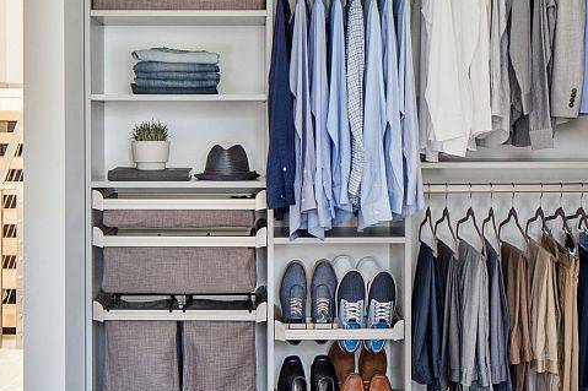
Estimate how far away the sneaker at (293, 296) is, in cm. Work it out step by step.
Edge pixels: (293, 260), (293, 325)
Real size across the line of sight: about 22.2 cm
Size in the image = 325 - 260 = 65 px
Focal length: about 910 px
Distance = focal length * real size / size in the image = 910 * 22.2 / 65 = 310.8 cm
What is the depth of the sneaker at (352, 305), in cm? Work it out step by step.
Edge pixels: (351, 269), (351, 352)
Real size across the line of sight: about 28.0 cm
Size in the image = 352 - 269 = 83 px
Distance = focal length * real size / size in the image = 910 * 28.0 / 83 = 307.0 cm
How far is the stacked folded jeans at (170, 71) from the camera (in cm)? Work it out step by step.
Edge pixels: (132, 71), (221, 71)
Real size across the line of sight: about 29.9 cm
Size in the image = 221 - 132 = 89 px
Distance = focal length * real size / size in the image = 910 * 29.9 / 89 = 305.7 cm
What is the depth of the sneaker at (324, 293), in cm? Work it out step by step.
Edge pixels: (325, 259), (320, 327)
Real size across the line of sight: about 23.2 cm
Size in the image = sqrt((325 - 320)^2 + (327 - 259)^2) = 68 px
Distance = focal length * real size / size in the image = 910 * 23.2 / 68 = 310.5 cm
